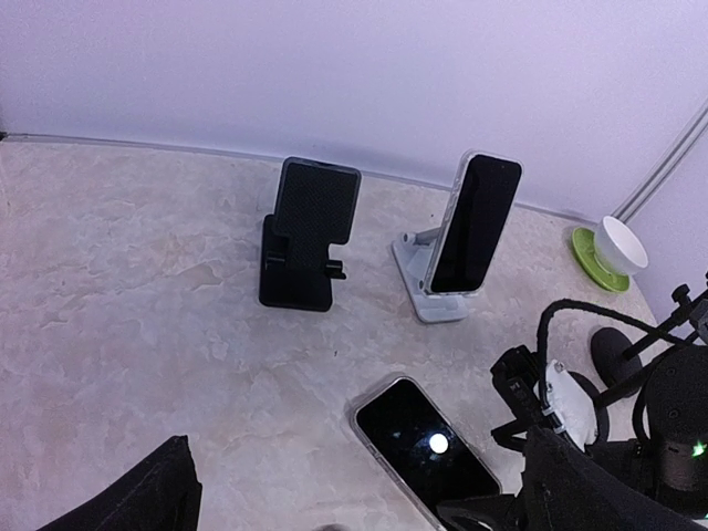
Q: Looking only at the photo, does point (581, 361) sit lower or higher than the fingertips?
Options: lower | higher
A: higher
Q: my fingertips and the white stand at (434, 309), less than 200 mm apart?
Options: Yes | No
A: No
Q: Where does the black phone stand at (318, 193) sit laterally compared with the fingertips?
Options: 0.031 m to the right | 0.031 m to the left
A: 0.031 m to the left
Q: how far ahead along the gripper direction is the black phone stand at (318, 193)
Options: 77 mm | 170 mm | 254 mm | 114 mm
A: 254 mm
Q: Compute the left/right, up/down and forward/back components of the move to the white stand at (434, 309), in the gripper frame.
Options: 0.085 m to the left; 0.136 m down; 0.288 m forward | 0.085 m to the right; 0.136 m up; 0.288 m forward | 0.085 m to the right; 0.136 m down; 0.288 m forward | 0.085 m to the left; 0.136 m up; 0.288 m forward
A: 0.085 m to the right; 0.136 m down; 0.288 m forward
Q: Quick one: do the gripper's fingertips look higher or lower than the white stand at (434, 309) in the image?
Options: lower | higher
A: lower
